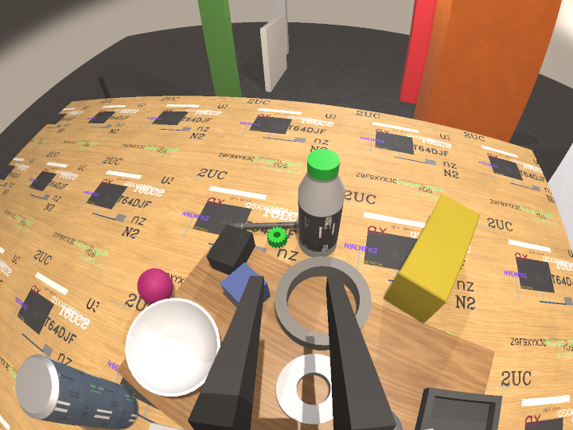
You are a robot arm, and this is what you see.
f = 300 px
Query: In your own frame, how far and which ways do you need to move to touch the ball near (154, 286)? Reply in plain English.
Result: Shift 0.150 metres left, 0.101 metres down and 0.098 metres forward.
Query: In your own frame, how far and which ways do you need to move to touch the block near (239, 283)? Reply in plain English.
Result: Shift 0.056 metres left, 0.097 metres down and 0.109 metres forward.
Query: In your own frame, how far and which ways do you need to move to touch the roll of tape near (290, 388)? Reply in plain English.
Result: Shift 0.002 metres left, 0.152 metres down and 0.020 metres forward.
